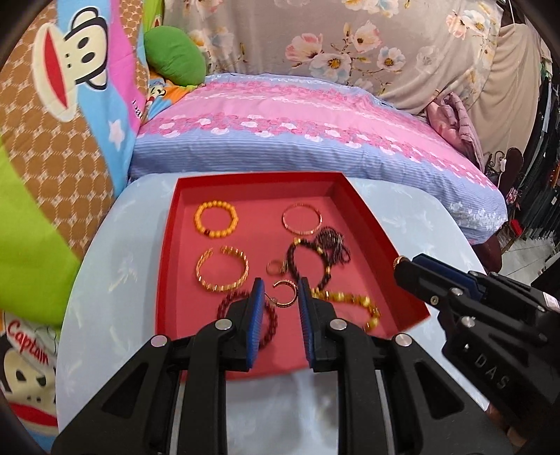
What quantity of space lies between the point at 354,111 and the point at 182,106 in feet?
1.93

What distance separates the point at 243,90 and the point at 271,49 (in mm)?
391

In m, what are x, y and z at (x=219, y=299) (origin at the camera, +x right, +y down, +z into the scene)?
(-0.062, 0.074, 0.207)

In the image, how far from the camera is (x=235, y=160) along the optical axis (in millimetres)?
398

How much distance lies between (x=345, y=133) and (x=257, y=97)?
33.6 centimetres

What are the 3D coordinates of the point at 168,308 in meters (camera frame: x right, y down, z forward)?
(-0.102, 0.074, 0.169)

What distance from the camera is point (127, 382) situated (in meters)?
0.04

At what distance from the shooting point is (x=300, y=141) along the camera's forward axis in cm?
40.6

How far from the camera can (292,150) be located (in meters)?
0.40

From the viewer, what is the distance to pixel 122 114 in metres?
0.29

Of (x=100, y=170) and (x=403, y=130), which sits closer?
(x=100, y=170)

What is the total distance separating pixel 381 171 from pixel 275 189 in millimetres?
272

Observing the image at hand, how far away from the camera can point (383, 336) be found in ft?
0.63

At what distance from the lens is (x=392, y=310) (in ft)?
0.69

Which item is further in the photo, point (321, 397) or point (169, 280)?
point (169, 280)

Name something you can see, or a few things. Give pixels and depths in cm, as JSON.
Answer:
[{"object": "bed", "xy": [315, 116], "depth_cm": 54.9}, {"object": "tray", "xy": [385, 242], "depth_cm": 22.8}]

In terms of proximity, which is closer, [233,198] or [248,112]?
[233,198]

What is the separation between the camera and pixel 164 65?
0.52m
